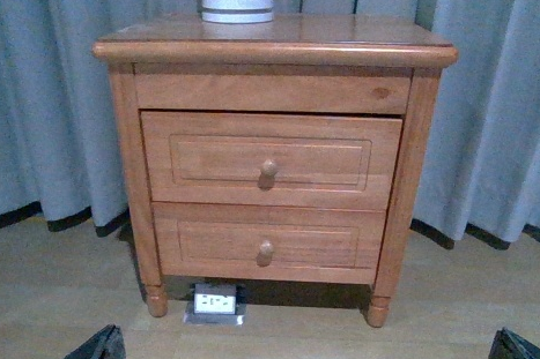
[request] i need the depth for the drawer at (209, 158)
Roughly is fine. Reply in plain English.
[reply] In camera coordinates, the drawer at (209, 158) has a depth of 66 cm.
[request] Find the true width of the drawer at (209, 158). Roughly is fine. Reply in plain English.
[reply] From the image, the width of the drawer at (209, 158) is estimated at 13 cm.
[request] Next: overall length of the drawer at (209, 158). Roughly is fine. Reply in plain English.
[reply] Measured along its longest side, the drawer at (209, 158) is about 35 cm.
